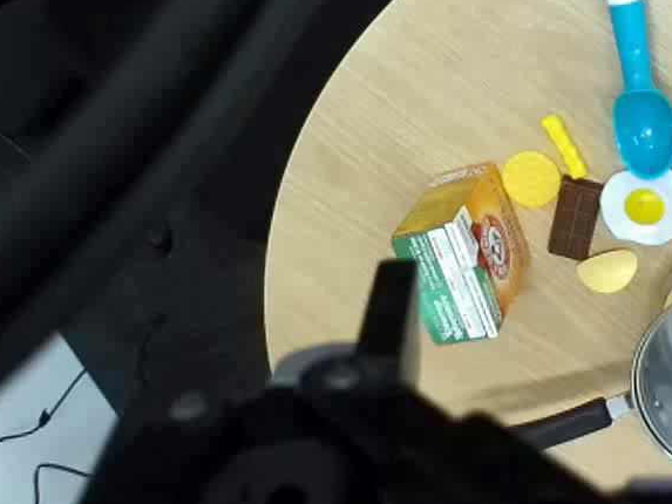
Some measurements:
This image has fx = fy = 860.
Q1. Compared with the spot at pixel x=359, y=270, is the spot at pixel x=555, y=469 farther from the camera? Write 1 for yes and 0 for no.
A1. 0

Q2. Find which of the spot at pixel x=567, y=4 and the spot at pixel x=423, y=355 lies farther from the camera.
A2. The spot at pixel x=423, y=355

Q3. Which object lies further away from the lens, the spot at pixel x=657, y=199 or the spot at pixel x=115, y=29?
A3. The spot at pixel x=115, y=29

Q4. how far between the spot at pixel x=555, y=469 and the spot at pixel x=115, y=29
A4. 104 cm

Q5. How far off is the spot at pixel x=577, y=136 from whoever took this picture?
A5. 63 cm

